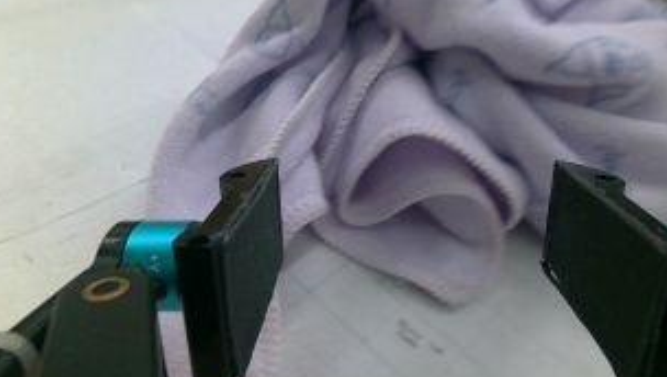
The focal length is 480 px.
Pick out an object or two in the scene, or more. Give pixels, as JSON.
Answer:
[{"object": "towel", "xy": [431, 193]}]

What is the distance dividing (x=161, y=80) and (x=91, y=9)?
95 mm

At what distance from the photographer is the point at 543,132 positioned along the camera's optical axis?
0.484ft

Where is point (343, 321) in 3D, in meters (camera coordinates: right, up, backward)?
(0.003, -0.041, -0.150)

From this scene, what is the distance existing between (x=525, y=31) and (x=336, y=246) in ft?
0.307

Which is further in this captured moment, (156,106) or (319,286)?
(156,106)

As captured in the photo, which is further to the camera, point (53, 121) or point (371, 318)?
point (53, 121)

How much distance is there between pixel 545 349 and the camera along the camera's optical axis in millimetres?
146

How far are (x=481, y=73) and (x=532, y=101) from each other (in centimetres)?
1.9

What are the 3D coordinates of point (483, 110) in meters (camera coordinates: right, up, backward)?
(0.049, 0.025, -0.151)

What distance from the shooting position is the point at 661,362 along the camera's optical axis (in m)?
0.067

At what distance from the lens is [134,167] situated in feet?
0.635

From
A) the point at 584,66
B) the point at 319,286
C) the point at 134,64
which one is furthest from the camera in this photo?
the point at 134,64

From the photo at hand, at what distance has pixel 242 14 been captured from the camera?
12.11 inches

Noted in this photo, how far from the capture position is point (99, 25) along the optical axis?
280 mm

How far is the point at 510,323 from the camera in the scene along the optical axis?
15.3 centimetres

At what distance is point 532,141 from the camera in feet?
0.487

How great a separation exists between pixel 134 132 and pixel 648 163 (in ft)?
0.648
